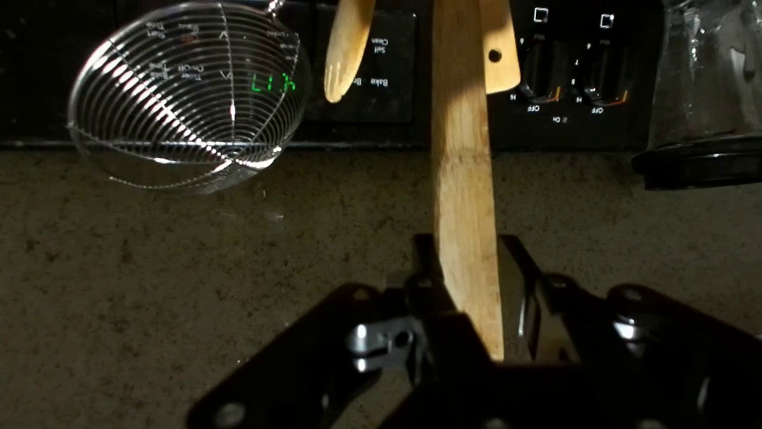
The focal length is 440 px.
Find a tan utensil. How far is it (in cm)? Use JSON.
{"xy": [461, 161], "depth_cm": 17.5}
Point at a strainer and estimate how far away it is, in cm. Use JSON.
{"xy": [189, 97], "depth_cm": 33.9}
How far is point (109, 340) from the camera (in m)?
0.41
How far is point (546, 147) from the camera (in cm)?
43.1
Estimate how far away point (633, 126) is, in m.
0.45
